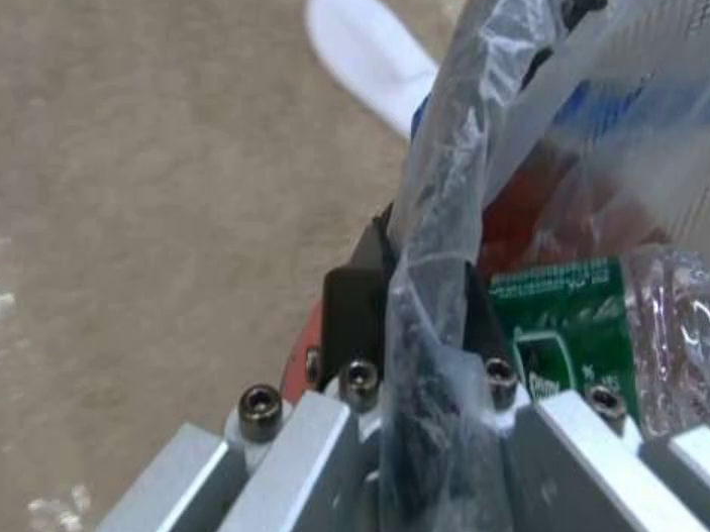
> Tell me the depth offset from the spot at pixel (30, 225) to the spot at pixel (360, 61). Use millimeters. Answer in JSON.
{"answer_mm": 143}
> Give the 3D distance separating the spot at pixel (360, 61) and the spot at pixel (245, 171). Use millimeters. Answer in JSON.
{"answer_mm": 169}
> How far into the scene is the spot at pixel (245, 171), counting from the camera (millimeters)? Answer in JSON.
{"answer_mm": 471}
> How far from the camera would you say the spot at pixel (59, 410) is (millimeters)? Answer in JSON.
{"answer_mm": 365}
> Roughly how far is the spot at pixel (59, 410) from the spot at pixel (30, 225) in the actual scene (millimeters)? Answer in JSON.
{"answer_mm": 124}
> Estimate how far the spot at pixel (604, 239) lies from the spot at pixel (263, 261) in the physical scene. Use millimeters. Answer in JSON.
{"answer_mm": 312}
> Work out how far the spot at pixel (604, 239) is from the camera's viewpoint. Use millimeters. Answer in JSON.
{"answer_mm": 189}
